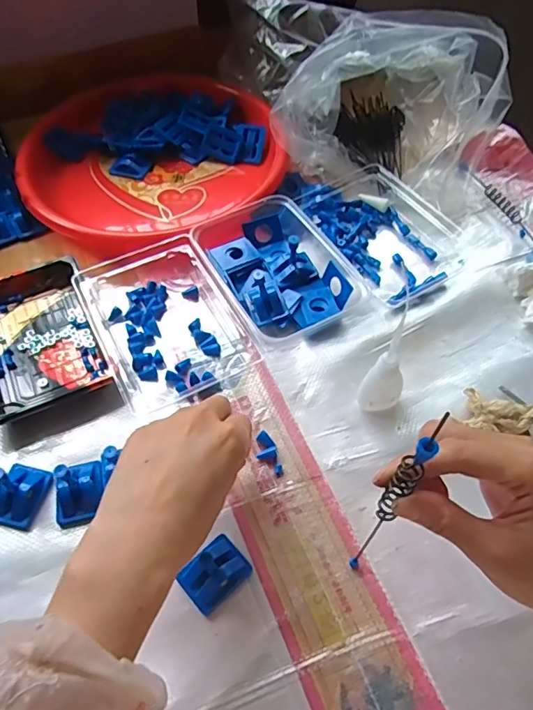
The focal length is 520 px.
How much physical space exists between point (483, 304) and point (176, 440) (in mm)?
334

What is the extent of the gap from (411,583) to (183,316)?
0.298 meters

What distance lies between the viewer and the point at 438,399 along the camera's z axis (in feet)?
1.421

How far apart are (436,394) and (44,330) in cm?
35.8

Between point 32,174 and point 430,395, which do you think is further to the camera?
point 32,174

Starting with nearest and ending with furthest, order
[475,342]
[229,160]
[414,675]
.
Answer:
[414,675]
[475,342]
[229,160]

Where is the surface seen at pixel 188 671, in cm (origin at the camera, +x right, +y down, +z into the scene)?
(-4.9, 19.6, 32.0)

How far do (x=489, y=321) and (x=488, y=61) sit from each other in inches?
11.69

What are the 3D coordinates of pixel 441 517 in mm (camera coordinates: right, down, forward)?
(88, 82, 260)

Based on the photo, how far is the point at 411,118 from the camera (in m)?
0.612

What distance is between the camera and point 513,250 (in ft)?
1.730

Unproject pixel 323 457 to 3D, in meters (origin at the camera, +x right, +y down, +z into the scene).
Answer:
(0.045, 0.081, 0.405)

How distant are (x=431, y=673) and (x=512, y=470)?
0.156 metres

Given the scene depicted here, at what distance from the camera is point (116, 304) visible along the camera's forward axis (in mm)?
498

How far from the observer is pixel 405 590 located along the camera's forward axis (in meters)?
0.350

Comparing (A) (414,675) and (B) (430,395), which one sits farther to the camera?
(B) (430,395)

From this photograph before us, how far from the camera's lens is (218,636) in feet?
1.099

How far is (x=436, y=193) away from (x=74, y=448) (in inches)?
17.39

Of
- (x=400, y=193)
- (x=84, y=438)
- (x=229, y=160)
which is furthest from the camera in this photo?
(x=229, y=160)

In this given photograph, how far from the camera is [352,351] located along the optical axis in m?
0.464

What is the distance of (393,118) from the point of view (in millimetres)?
633

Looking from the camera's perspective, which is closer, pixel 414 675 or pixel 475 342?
pixel 414 675

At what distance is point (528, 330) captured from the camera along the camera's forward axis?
0.465 meters
